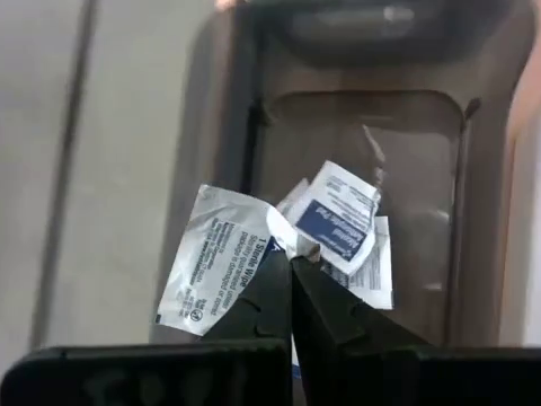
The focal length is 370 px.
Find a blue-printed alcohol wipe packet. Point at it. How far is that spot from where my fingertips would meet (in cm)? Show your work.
Where the fingertips would meet: at (293, 270), depth ~ 11.0 cm
Blue-printed alcohol wipe packet: at (333, 210), depth ~ 20.8 cm
Ahead = object depth - fingertip depth = 20.8 - 11.0 = 9.8 cm
Right of the fingertips ~ 3.1 cm
Down from the fingertips ~ -1.7 cm
Total distance = sqrt(ahead**2 + right**2 + down**2) = sqrt(9.8**2 + 3.1**2 + (-1.7)**2) = 10.4 cm
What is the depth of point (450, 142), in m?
0.206
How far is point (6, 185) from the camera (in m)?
0.350
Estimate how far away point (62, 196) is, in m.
0.323
